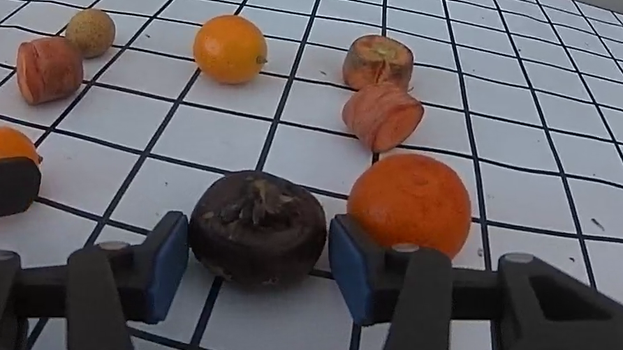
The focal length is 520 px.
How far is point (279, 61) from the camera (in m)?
0.283
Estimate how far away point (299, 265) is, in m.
0.143
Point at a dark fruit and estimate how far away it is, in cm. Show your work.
Location: (258, 229)
Edge pixels: (235, 285), (279, 177)
Size in the image = √((279 − 235)² + (285 − 177)²) = 117 px
Physical size ≈ 3.4 cm
Distance from the camera = focal length × physical size ÷ size in the image = 520 × 3.4 ÷ 117 = 15.1 cm
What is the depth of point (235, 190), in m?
0.147
